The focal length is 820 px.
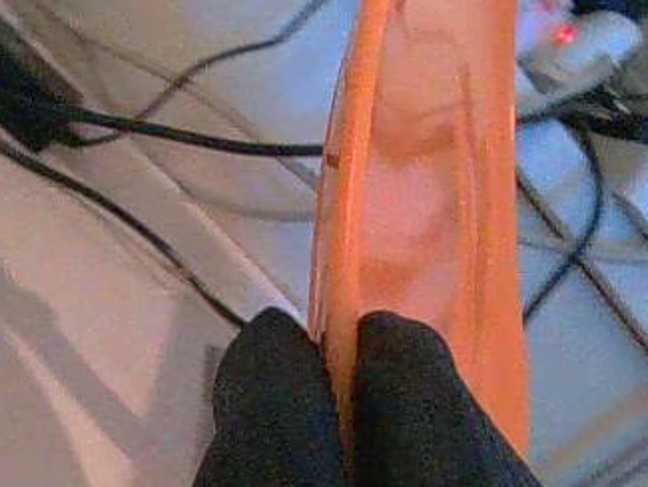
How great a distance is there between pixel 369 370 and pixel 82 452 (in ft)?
0.797

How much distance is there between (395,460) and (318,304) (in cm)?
2.6

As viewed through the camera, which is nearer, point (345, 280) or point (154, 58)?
point (345, 280)

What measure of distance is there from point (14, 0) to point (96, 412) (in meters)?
0.278

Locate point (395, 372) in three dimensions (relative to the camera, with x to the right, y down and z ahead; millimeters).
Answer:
(7, 13, 81)

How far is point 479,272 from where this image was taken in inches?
8.62

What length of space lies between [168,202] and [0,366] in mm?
248

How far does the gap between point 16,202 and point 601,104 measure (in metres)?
0.369

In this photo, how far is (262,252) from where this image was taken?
55.3 cm

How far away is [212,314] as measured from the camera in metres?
0.526

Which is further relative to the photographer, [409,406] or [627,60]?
[627,60]

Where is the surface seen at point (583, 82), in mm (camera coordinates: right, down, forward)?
(159, -97, 519)

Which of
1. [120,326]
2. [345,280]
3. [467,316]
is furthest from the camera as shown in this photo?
[120,326]

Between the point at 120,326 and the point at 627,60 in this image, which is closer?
the point at 120,326

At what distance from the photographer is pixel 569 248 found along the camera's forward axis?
0.550 metres

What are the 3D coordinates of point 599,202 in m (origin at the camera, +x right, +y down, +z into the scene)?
(0.175, -0.024, 0.532)

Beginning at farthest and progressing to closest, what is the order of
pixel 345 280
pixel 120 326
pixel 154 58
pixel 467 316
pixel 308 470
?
pixel 154 58
pixel 120 326
pixel 467 316
pixel 345 280
pixel 308 470

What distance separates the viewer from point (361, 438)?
78mm

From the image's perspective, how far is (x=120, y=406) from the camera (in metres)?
0.346

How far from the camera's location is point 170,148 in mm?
524

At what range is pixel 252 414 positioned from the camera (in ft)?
0.238

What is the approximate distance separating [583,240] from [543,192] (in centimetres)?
4.3

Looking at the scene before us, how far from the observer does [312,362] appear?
0.083 m
